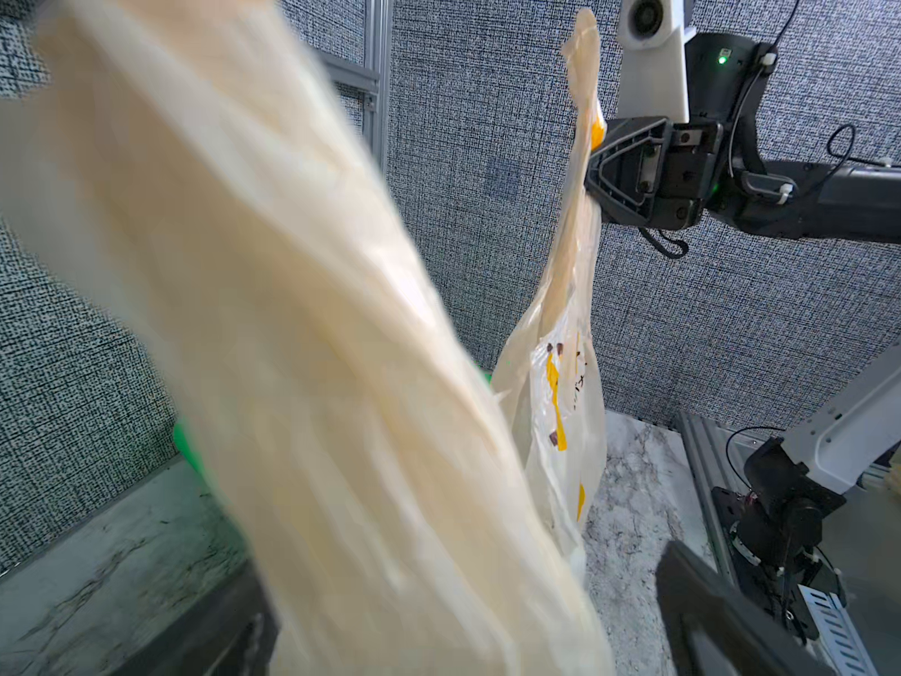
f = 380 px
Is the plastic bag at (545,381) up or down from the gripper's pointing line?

Down.

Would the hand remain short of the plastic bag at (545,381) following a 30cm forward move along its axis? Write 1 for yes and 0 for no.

0

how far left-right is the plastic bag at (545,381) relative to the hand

Right: 4.5cm.

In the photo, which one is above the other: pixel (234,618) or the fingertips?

The fingertips.

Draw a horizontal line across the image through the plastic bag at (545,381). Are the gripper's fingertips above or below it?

Below.

